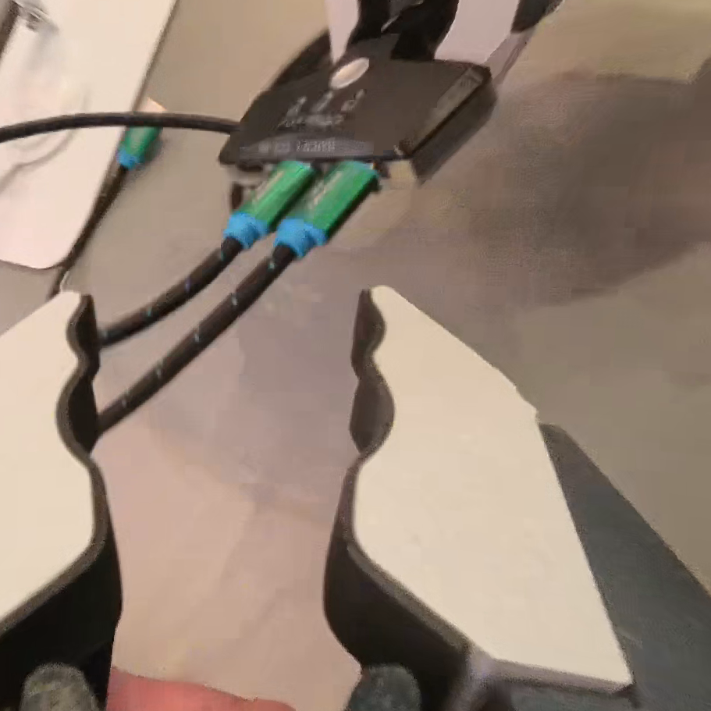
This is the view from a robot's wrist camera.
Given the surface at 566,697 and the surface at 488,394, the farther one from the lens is the surface at 488,394.
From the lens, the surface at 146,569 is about 298 mm away.
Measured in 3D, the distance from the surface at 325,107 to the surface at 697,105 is 157 mm.
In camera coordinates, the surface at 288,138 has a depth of 208 mm.
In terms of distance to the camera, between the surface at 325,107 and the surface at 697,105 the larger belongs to the surface at 697,105.
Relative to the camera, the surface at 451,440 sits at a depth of 91 mm.
